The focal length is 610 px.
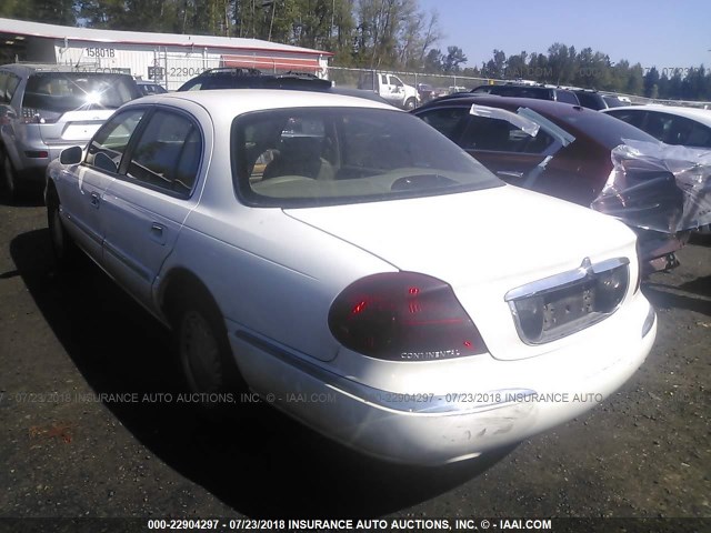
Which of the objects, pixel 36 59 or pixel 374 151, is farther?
pixel 36 59

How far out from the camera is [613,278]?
271 cm

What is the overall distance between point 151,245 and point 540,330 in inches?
81.5

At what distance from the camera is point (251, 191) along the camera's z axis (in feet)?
9.17

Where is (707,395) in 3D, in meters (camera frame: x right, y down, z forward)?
(2.05, 0.76, 3.56)

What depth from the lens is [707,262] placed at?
650 cm

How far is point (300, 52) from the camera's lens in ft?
127

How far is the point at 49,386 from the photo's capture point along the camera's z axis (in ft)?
11.3

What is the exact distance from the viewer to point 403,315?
211 cm

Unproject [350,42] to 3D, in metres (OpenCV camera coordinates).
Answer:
(-0.60, -26.96, 73.38)

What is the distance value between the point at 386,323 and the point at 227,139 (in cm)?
141

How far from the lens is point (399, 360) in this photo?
2115 millimetres

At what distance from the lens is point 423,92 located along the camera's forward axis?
3272 cm

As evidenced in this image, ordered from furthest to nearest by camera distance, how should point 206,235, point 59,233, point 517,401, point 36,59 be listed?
point 36,59 → point 59,233 → point 206,235 → point 517,401

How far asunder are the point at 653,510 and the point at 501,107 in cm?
410

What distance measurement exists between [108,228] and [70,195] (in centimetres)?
103

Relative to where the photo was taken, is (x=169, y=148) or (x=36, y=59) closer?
(x=169, y=148)

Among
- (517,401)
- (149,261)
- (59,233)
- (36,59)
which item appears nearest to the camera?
(517,401)

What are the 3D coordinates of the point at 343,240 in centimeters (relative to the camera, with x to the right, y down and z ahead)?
(-4, -10, 234)

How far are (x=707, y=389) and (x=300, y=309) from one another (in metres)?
2.74

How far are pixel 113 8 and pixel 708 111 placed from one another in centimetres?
6140

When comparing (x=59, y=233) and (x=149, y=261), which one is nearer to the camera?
(x=149, y=261)

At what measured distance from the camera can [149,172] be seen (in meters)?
3.60
